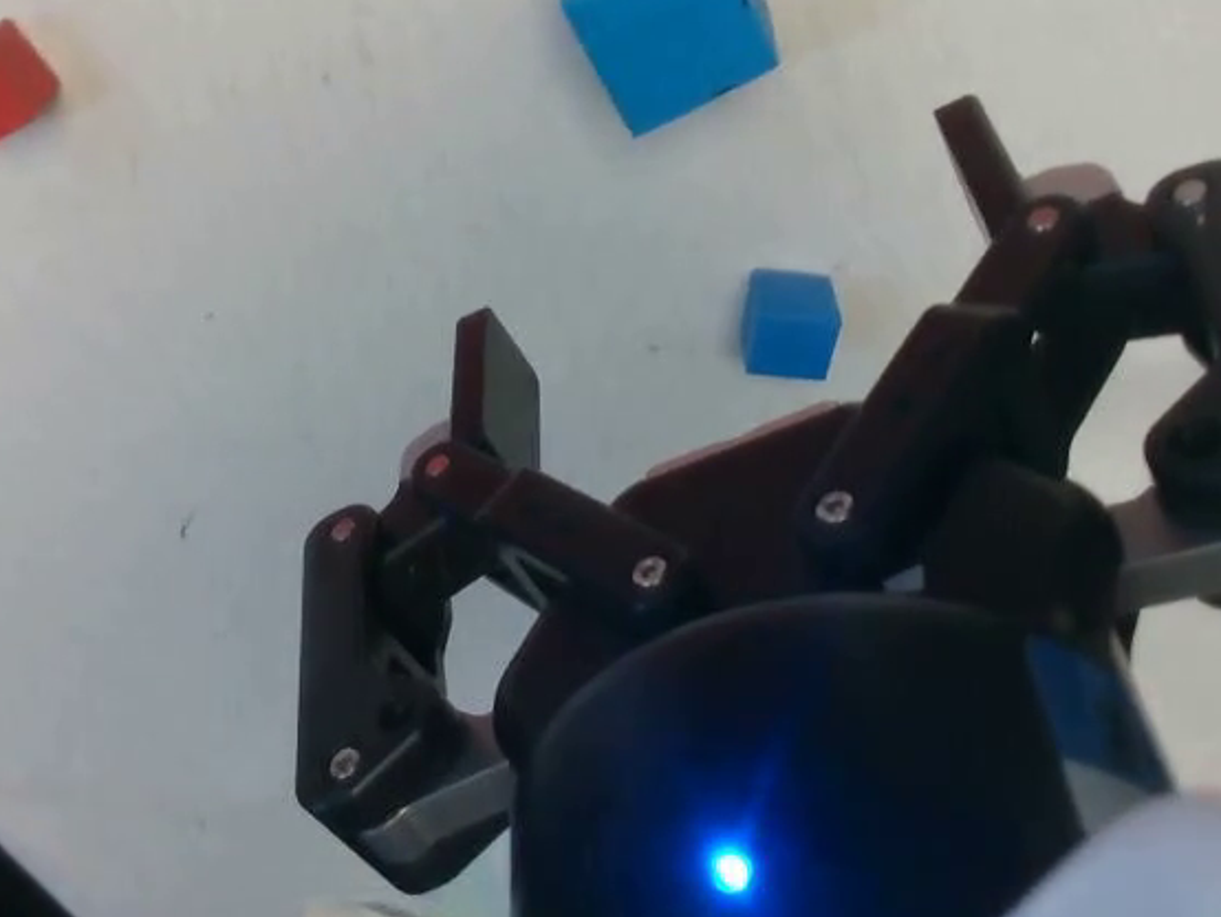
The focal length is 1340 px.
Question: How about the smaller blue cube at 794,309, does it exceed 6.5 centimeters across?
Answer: No.

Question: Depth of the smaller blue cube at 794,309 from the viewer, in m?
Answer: 0.479 meters from the camera.

